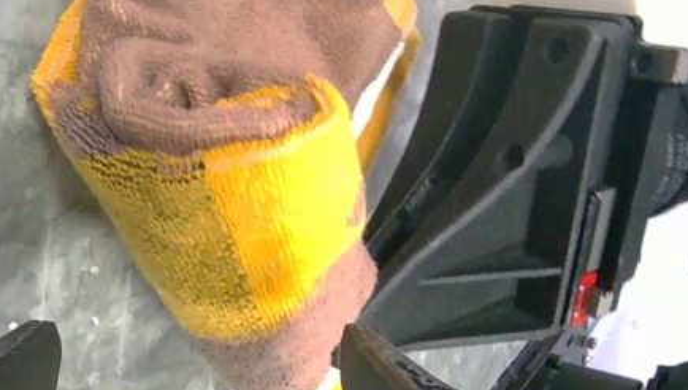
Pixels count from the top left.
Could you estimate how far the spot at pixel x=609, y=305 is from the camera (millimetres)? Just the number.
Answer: 242
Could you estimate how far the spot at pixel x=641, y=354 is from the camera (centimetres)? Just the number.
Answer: 78.4
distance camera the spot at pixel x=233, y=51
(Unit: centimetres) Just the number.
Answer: 19.9
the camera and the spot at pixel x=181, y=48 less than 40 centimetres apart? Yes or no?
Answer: Yes
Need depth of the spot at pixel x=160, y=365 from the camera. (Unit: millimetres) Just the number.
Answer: 211
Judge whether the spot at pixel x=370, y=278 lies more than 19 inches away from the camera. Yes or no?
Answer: No
